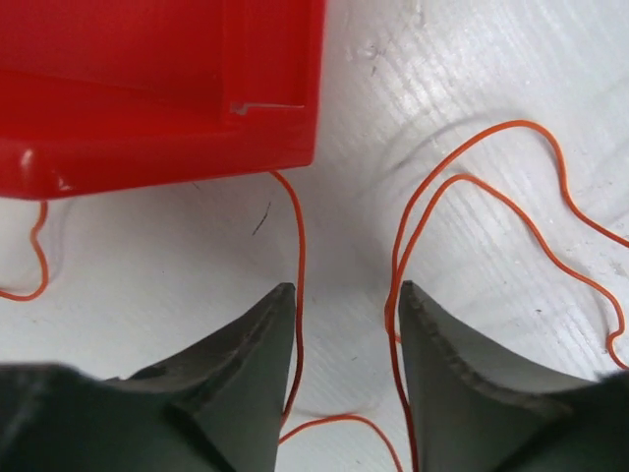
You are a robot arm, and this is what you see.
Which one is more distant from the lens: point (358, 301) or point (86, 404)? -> point (358, 301)
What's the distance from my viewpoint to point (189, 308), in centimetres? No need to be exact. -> 17 cm
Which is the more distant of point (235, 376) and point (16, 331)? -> point (16, 331)
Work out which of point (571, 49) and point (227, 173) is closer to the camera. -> point (227, 173)
